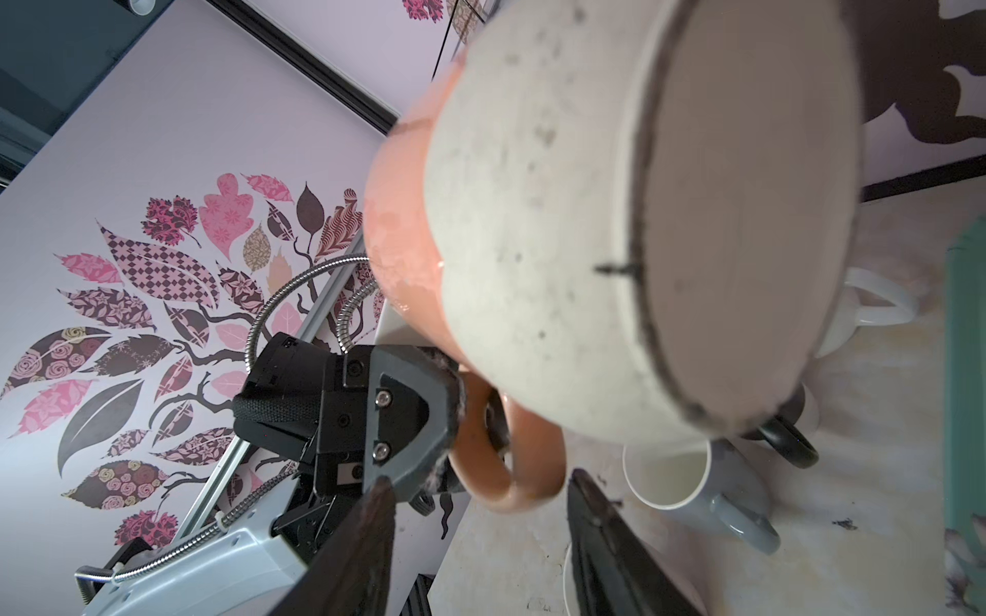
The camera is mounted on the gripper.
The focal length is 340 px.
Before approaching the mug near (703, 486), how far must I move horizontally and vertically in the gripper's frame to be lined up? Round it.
Move the gripper 17 centimeters right and 14 centimeters down.

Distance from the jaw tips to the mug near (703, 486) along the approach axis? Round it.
Still 10 centimeters.

